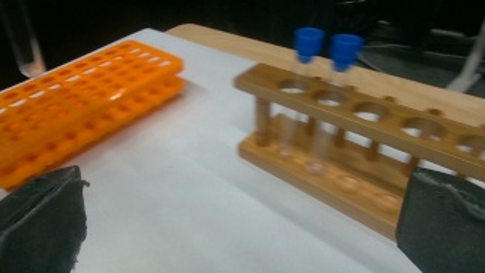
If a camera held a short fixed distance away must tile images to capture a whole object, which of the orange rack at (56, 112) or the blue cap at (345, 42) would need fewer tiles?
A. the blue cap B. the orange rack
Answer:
A.
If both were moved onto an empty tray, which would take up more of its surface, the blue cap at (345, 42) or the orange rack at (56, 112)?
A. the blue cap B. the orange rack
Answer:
B.
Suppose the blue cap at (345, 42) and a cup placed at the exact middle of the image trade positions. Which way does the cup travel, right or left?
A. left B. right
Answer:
B.
